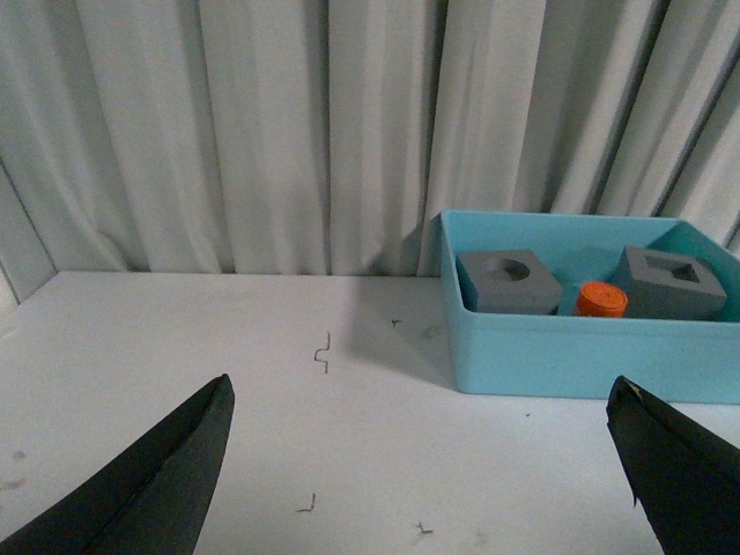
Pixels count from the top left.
**Question:** Check the distance from my fingertips to the blue box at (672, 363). Roughly is fine.
**Answer:** 0.43m.

